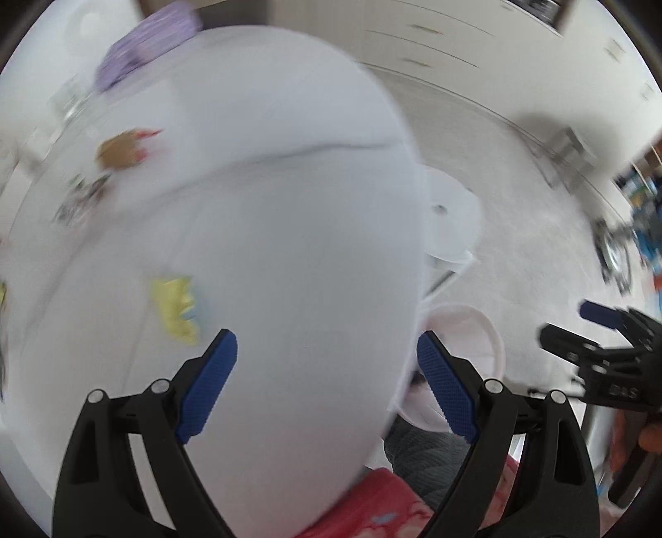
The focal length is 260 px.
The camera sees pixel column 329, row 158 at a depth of 249mm.
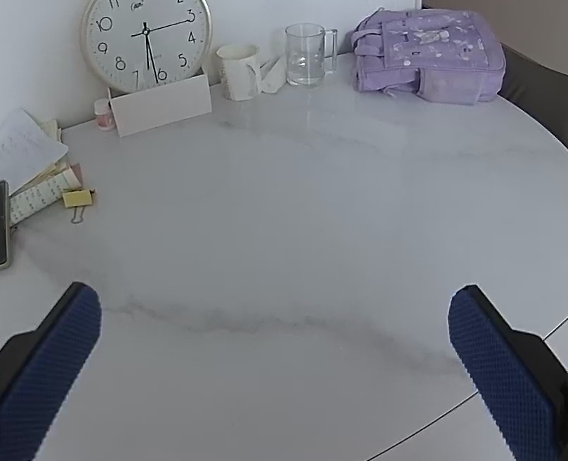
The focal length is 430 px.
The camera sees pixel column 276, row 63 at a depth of 862mm.
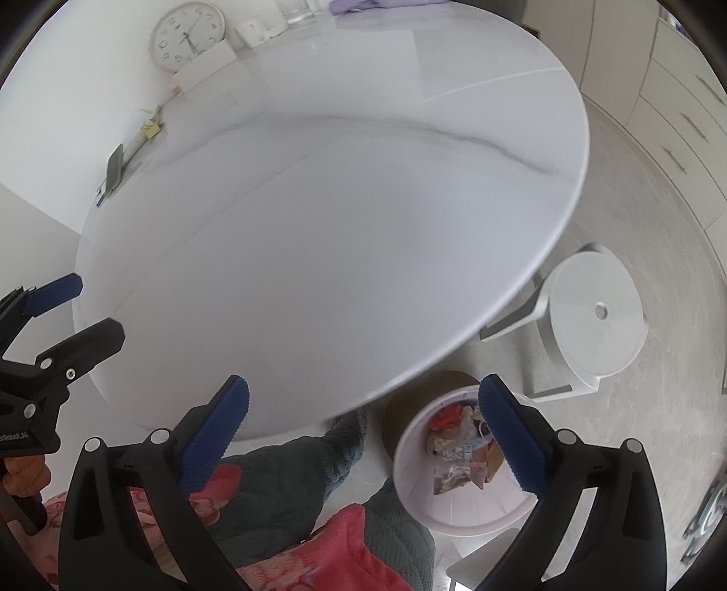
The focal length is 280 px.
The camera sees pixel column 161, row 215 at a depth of 334mm.
